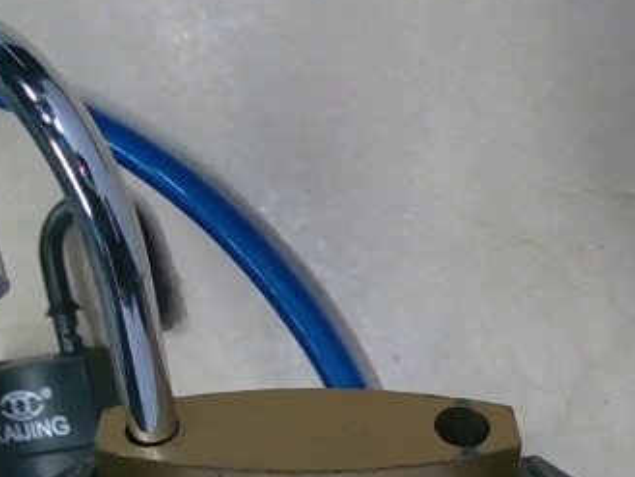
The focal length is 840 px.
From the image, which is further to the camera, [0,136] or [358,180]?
[0,136]

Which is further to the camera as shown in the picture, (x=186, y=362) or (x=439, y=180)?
(x=186, y=362)

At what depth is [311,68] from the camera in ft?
0.858

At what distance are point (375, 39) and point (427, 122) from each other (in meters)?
0.029

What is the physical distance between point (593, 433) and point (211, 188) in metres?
0.143

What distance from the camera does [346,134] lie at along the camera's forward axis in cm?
26.1

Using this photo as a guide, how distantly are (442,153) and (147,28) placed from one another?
10.5cm

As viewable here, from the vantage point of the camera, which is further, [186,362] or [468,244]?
[186,362]

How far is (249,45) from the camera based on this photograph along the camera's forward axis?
0.876 feet

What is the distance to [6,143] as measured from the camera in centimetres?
30.1

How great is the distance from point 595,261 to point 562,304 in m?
0.016

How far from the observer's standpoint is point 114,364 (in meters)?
0.127

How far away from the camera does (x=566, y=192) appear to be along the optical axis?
0.243 m

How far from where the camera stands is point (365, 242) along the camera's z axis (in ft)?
0.866

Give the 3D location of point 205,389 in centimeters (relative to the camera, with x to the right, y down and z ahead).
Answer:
(-3.9, 5.3, 29.0)

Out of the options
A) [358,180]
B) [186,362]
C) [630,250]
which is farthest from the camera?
[186,362]

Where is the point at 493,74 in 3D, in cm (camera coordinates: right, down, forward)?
(5.1, -4.7, 24.5)

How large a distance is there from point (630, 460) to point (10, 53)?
210 millimetres

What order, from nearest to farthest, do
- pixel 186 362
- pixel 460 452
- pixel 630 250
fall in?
pixel 460 452 → pixel 630 250 → pixel 186 362

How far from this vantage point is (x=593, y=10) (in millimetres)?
234

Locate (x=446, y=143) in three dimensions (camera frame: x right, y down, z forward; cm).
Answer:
(3.9, -2.8, 25.2)

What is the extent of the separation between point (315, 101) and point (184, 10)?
2.06 inches

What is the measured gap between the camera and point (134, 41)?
27.9 centimetres
